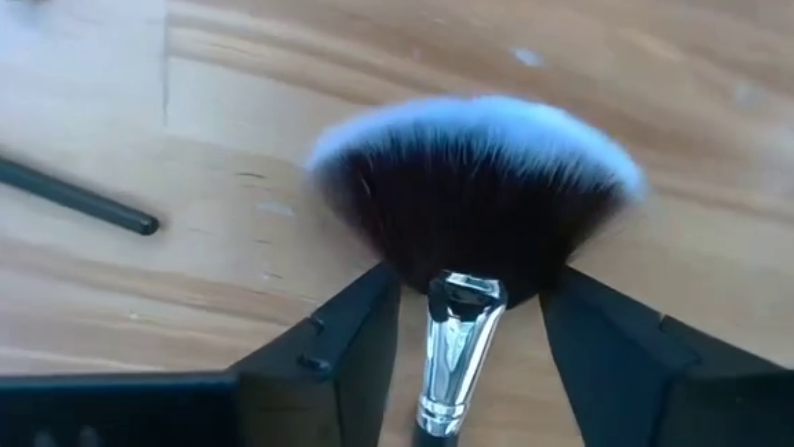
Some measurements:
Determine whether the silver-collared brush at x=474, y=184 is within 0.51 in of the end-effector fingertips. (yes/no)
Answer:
No
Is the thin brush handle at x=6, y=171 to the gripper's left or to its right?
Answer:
Confirmed: left.
